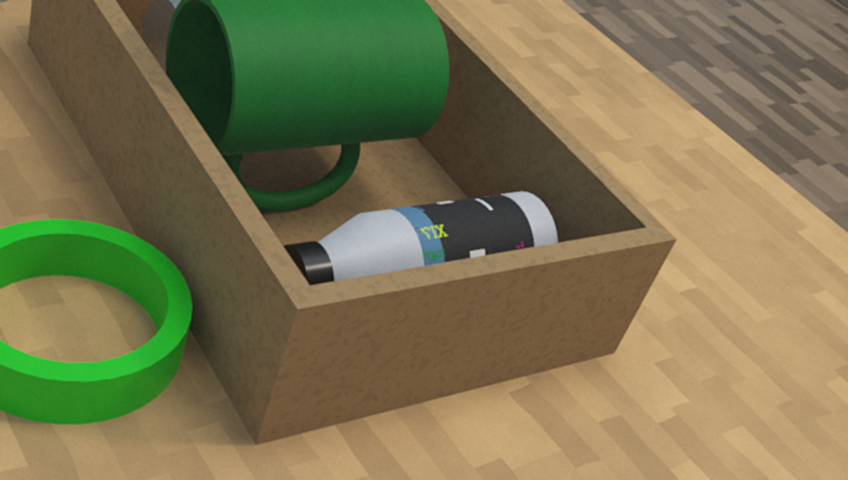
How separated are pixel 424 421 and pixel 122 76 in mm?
209

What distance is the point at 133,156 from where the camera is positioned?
20.59 inches

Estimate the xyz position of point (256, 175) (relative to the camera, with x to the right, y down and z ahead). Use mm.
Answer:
(-87, -34, 592)

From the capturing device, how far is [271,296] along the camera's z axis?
1.402ft

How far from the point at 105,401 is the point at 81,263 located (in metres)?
0.08

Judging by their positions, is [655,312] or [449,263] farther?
[655,312]

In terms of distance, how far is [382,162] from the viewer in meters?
0.64

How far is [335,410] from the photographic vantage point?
469mm

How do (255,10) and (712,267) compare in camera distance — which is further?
(712,267)

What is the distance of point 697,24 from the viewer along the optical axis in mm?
3007

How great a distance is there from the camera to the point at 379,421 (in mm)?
486

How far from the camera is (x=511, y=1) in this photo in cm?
86.8

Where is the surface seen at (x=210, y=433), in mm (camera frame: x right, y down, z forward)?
(-85, 77, 453)

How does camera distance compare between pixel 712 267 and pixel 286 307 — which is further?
pixel 712 267

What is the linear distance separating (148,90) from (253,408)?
150 mm

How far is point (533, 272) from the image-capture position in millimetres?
479

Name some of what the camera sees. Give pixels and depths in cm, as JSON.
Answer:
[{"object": "mug", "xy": [307, 79], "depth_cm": 50.6}]

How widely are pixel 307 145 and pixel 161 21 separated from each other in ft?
0.39
